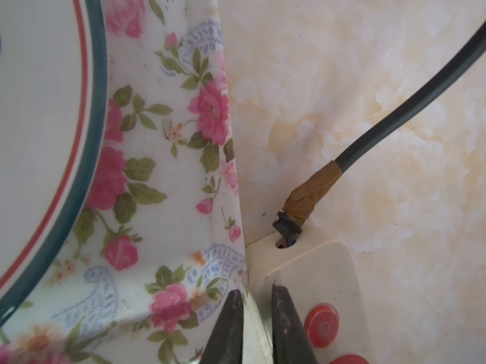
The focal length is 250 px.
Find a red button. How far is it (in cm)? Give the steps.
Location: (321, 320)
Endpoints: (321, 304), (321, 347)
Size in the image = 347 - 304 = 43 px
True size ≈ 1.7 cm
Depth = focal length * true size / size in the image = 250 * 1.7 / 43 = 9.9 cm
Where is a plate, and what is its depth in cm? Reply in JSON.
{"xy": [0, 49], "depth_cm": 8.1}
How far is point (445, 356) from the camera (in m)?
0.173
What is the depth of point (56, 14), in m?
0.079
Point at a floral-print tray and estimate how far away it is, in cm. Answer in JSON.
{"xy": [117, 316], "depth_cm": 10.4}
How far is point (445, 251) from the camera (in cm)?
16.9
